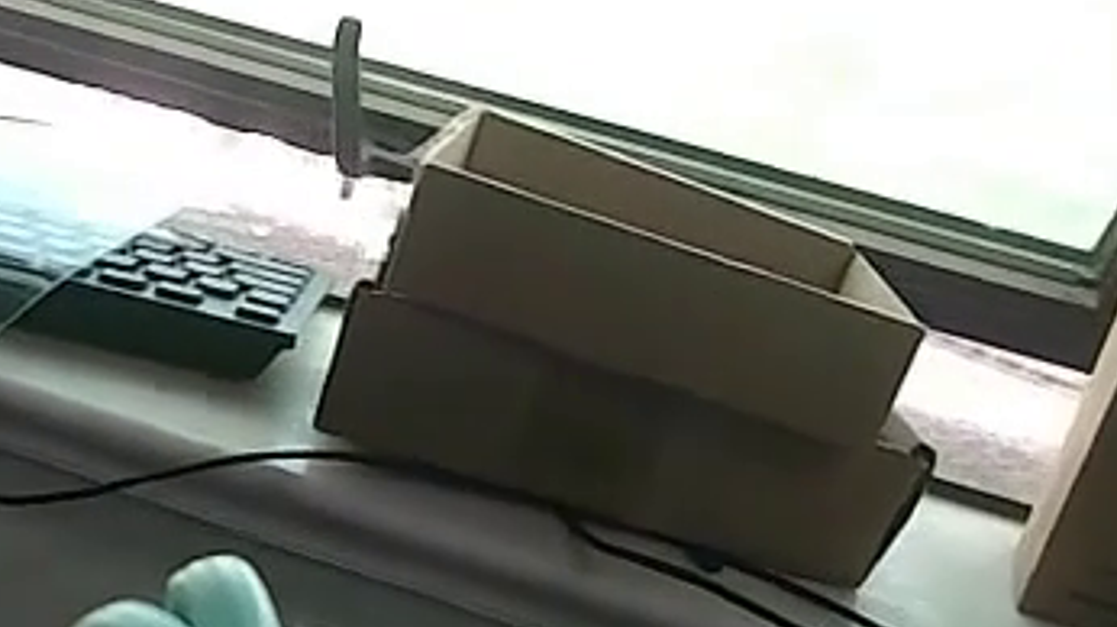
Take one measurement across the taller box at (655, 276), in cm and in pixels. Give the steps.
Real size: about 15.5 cm
Endpoints: (413, 192), (906, 365)
Apparent size = sqrt((906 - 413)^2 + (365 - 192)^2) = 522 px
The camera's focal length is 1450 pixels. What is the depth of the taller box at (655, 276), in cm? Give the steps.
Distance = focal length * real size / apparent size = 1450 * 15.5 / 522 = 43.1 cm
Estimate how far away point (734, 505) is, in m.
0.46
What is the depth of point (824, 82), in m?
0.90
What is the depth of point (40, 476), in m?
0.49
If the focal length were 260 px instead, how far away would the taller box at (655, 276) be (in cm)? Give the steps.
Distance = focal length * real size / apparent size = 260 * 15.5 / 522 = 7.7 cm
